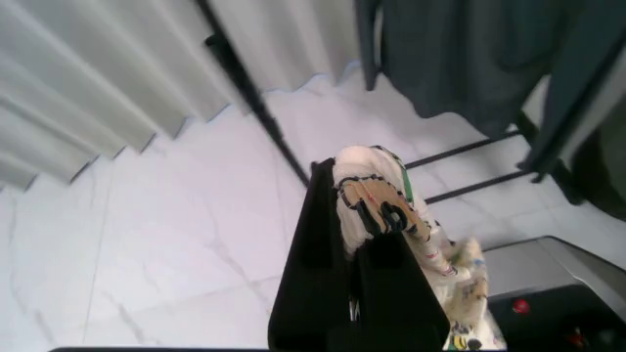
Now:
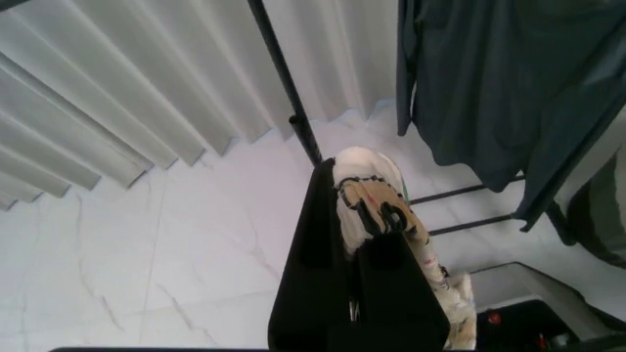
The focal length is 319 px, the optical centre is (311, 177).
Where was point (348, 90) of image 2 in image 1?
[313, 51]
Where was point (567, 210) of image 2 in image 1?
[573, 164]
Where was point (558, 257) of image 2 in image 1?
[566, 219]
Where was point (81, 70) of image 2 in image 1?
out of view
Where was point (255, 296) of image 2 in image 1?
[216, 296]
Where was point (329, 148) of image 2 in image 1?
[295, 121]
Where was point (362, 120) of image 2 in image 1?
[331, 86]
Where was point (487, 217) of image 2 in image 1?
[484, 179]
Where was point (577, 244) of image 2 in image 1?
[586, 203]
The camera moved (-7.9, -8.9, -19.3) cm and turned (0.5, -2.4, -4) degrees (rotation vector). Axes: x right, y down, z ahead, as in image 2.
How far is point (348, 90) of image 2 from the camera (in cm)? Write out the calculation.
In image 1: (313, 51)
Lens distortion: small
Corrected for the turn = (313, 51) rotated by (-0.5, 2.4, 4) degrees = (335, 55)
Disparity in y = 55 − 90 = -35 px
Pixels from centre = 55 − 177 = -122 px
Depth = (focal length × move down − pixels from centre × move ahead) ÷ disparity = (319 × (-8.9) − (-122) × (-19.3)) ÷ (-35) = (-2839.1 − 2354.6) ÷ (-35) = -5193.7 ÷ (-35) = 148.4 cm
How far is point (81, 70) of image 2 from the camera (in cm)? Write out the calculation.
In image 1: out of view, so can't triangulate
Estimated depth ≈ 113.9 cm
